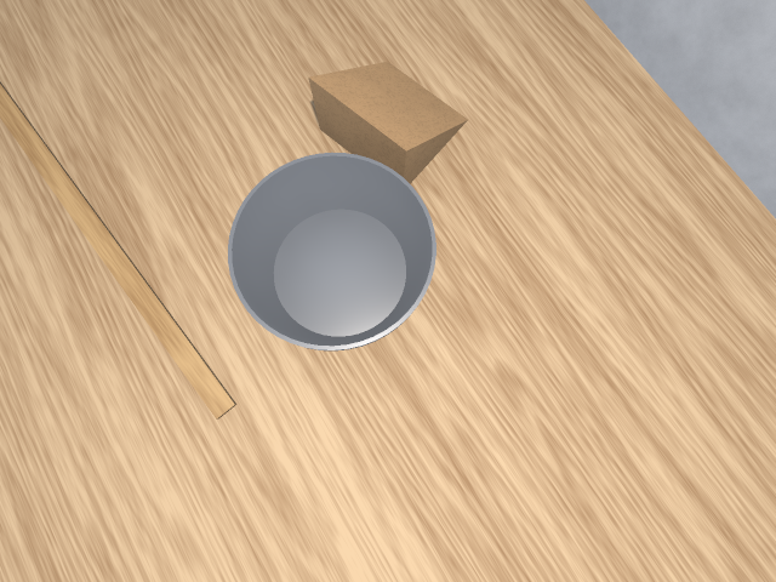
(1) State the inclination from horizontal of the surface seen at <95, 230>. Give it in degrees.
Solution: 0
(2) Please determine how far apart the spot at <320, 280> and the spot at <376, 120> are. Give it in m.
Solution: 0.098
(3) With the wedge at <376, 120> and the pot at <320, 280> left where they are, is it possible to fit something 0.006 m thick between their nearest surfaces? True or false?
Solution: true
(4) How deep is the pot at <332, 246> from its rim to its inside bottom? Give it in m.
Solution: 0.046
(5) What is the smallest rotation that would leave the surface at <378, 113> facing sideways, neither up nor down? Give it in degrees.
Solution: 54
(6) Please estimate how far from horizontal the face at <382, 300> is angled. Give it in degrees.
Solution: 0
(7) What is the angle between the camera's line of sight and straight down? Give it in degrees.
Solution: 14
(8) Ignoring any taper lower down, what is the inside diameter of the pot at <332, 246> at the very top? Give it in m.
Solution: 0.103
